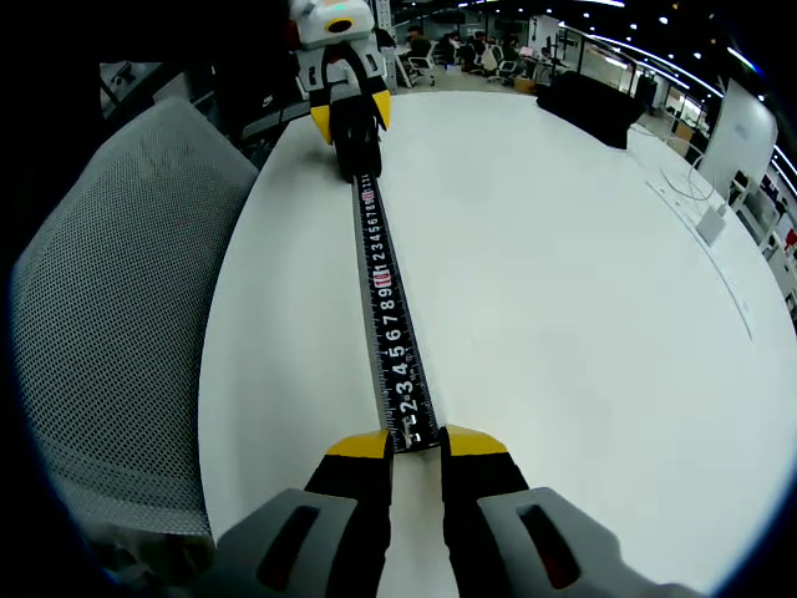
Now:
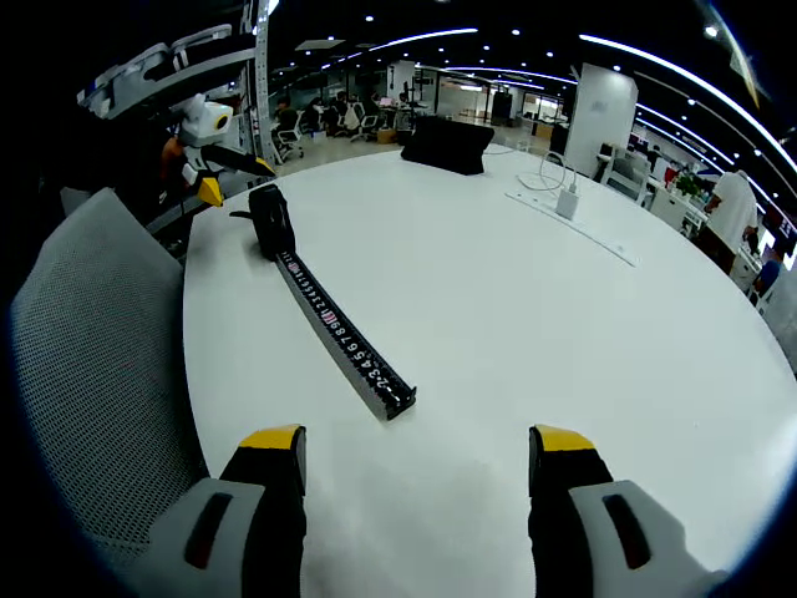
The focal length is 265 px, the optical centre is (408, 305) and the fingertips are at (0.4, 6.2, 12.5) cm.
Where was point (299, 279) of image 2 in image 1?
[368, 214]
